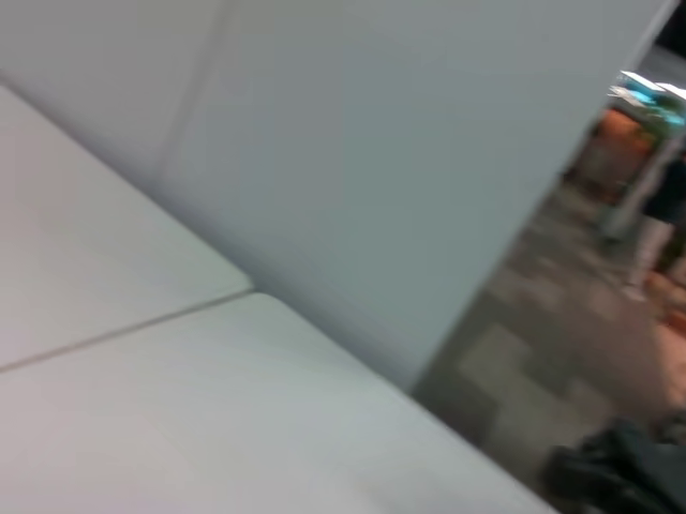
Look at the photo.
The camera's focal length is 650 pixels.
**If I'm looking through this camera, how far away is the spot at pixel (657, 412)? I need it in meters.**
3.152 m

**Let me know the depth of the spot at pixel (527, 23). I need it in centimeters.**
59.2 cm

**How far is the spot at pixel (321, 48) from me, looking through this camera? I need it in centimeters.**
67.3 cm

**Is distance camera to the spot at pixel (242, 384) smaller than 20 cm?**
no

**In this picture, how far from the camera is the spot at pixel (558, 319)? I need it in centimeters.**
369.2 cm

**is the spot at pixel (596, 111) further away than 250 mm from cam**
yes

